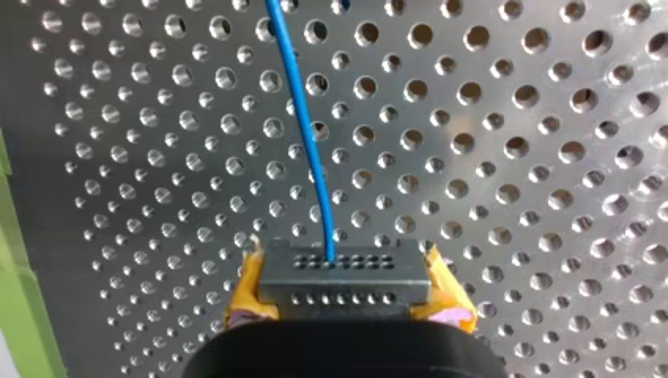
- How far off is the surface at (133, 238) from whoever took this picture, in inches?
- approximately 10.0 in
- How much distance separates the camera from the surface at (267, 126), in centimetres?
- approximately 20.7 cm
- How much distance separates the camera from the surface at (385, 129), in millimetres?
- approximately 195 mm
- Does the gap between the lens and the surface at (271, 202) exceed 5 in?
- yep
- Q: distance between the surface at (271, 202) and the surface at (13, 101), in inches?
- approximately 5.4 in
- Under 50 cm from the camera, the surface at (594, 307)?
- yep
